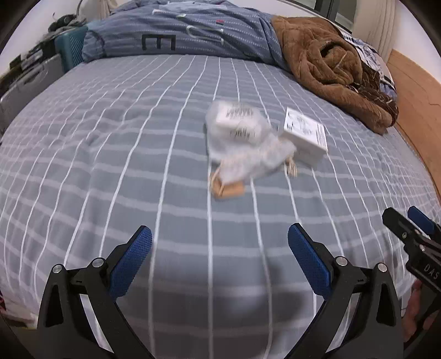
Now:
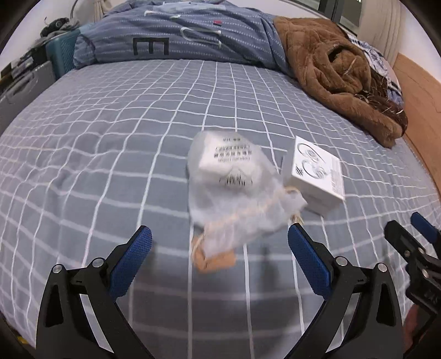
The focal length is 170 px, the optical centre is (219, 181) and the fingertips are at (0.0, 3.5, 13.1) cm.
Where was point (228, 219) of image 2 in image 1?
[238, 157]
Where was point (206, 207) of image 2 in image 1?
[221, 150]
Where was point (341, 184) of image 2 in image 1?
[324, 141]
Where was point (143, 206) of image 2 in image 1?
[171, 152]
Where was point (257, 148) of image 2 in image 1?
[257, 111]
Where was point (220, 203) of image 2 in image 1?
[231, 148]
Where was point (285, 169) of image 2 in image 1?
[279, 131]
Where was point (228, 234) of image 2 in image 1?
[238, 168]
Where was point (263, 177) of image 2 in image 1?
[263, 132]
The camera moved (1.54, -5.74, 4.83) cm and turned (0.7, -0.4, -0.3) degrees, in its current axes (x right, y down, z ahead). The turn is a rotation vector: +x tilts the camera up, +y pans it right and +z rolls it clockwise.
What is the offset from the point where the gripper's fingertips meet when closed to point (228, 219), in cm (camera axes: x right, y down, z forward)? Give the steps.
Match in image 1: (238, 157)
Lens distortion: small
Without the rotation = (238, 157) rotated by (-0.7, 0.4, 0.3) degrees = (239, 159)
Disparity in y = 159 - 219 = -60 px
Pixels from centre = 159 - 181 = -22 px
Depth = (focal length * move down - pixels from centre * move ahead) / disparity = (170 * (-5.74) - (-22) * 4.83) / (-60) = (-975.8 - (-106.26)) / (-60) = -869.54 / (-60) = 14.5 cm
Right of the camera = (x - centre x) * depth / focal length = (228 - 219) * 14.5 / 170 = 0.8 cm
Down from the camera = (y - centre y) * depth / focal length = (219 - 181) * 14.5 / 170 = 3.2 cm
From the fingertips = (right, down, depth) - fingertips = (0.8, 3.2, 14.5) - (0.0, 3.5, 13.1) = (0.8, -0.3, 1.4) cm
Between the fingers? maybe
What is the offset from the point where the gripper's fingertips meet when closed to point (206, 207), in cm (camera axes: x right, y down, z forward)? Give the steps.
Match in image 1: (221, 150)
Lens distortion: small
Without the rotation = (221, 150) rotated by (-0.7, 0.4, 0.3) degrees = (222, 152)
Disparity in y = 152 - 207 = -55 px
Pixels from centre = 152 - 181 = -29 px
Depth = (focal length * move down - pixels from centre * move ahead) / disparity = (170 * (-5.74) - (-29) * 4.83) / (-55) = (-975.8 - (-140.07)) / (-55) = -835.73 / (-55) = 15.2 cm
Right of the camera = (x - centre x) * depth / focal length = (206 - 219) * 15.2 / 170 = -1.2 cm
Down from the camera = (y - centre y) * depth / focal length = (207 - 181) * 15.2 / 170 = 2.3 cm
From the fingertips = (right, down, depth) - fingertips = (-1.2, 2.3, 15.2) - (0.0, 3.5, 13.1) = (-1.2, -1.2, 2.1) cm
Between the fingers? no
